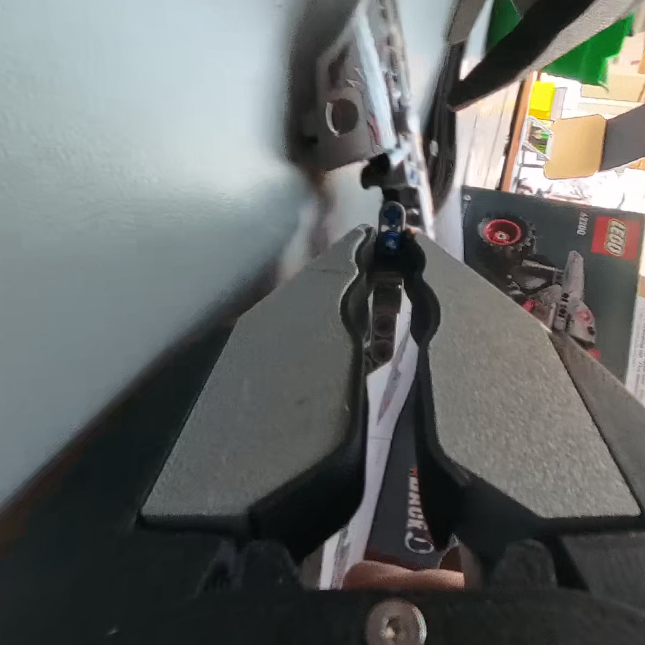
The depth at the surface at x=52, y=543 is 6.8 centimeters.
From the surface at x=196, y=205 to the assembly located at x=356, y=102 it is 4.7 centimeters.
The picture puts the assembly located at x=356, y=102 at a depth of 11.5 centimeters.
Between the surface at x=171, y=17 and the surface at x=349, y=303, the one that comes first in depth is the surface at x=171, y=17.
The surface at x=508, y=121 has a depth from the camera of 71.8 centimeters.
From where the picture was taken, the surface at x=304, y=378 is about 8.7 centimeters away.
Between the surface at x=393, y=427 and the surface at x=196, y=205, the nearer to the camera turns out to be the surface at x=196, y=205.
